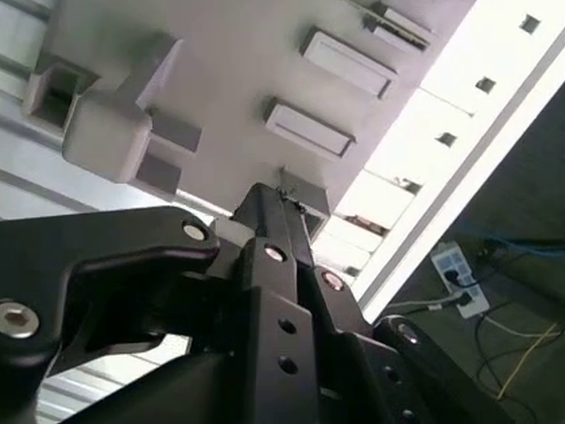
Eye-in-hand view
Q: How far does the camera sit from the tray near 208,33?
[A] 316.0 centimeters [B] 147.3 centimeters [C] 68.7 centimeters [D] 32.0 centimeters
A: [D] 32.0 centimeters
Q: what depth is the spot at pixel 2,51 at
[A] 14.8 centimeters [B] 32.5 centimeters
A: [B] 32.5 centimeters
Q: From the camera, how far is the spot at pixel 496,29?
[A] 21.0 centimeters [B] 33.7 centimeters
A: [B] 33.7 centimeters
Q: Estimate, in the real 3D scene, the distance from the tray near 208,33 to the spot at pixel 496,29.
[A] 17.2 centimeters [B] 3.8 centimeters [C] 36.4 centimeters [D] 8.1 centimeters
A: [A] 17.2 centimeters
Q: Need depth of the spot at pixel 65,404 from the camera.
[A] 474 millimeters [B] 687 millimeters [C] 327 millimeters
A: [A] 474 millimeters
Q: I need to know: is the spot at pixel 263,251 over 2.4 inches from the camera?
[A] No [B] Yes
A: [B] Yes
